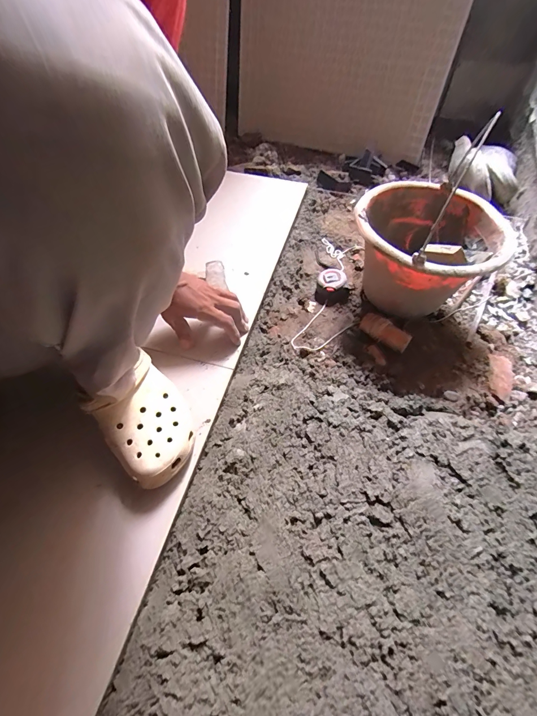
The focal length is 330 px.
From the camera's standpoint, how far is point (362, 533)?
40.2cm

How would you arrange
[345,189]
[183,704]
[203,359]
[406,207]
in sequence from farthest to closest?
[345,189]
[406,207]
[203,359]
[183,704]

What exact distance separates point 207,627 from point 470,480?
359mm

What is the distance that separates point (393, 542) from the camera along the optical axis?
395mm

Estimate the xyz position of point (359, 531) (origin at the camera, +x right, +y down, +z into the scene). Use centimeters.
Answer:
(11.0, 21.1, 40.2)

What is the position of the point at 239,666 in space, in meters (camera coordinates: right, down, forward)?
(-0.029, 0.311, 0.335)

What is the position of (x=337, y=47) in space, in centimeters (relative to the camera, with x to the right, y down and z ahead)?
(20.0, -90.6, 96.8)

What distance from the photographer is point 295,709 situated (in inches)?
12.49

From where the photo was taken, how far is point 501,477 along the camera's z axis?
0.43m

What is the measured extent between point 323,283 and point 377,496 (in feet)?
1.32

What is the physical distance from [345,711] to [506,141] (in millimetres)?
1272

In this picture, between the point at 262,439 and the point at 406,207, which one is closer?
the point at 262,439

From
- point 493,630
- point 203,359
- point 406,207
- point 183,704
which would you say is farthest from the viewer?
point 406,207

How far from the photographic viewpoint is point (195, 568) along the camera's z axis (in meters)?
0.38

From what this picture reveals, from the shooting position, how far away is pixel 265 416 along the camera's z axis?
0.49 meters

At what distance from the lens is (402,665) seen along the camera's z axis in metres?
0.33

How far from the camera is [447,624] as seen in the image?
35.1 cm

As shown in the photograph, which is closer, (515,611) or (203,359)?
(515,611)

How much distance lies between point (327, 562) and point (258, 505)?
101mm

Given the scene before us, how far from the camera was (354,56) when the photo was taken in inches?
37.88

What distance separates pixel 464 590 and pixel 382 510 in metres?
0.11

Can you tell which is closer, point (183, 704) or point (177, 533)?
point (183, 704)

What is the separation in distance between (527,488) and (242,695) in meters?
0.40
